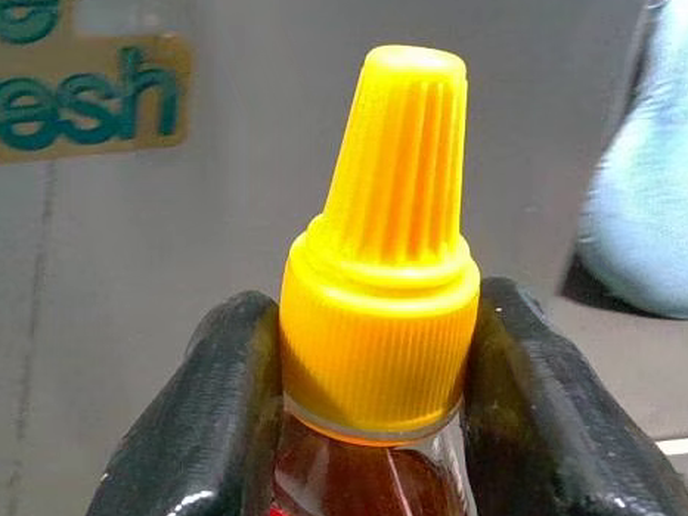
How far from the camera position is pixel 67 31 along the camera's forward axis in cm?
19.3

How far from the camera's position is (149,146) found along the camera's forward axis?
0.224 metres

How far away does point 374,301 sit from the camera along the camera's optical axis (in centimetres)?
7.3

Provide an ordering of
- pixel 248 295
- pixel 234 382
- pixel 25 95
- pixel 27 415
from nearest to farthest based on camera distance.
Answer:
pixel 234 382 < pixel 248 295 < pixel 25 95 < pixel 27 415

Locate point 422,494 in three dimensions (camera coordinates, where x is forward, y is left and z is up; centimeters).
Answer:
(8.8, -1.2, -3.5)

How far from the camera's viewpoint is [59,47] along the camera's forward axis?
195 millimetres

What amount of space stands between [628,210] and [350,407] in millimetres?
755

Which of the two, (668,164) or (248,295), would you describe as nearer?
(248,295)

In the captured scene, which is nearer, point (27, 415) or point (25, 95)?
point (25, 95)

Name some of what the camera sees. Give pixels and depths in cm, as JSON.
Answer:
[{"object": "yellow cap", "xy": [383, 254], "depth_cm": 7.3}]

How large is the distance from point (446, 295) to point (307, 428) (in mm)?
29

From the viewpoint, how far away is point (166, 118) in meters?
0.220

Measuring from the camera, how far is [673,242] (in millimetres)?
745

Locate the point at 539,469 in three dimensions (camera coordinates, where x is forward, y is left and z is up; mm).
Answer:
(63, -21, -23)

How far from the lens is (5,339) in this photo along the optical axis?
25.0 cm

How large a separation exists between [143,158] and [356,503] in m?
0.177

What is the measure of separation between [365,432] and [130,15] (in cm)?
17.3

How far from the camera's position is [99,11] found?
0.635 feet
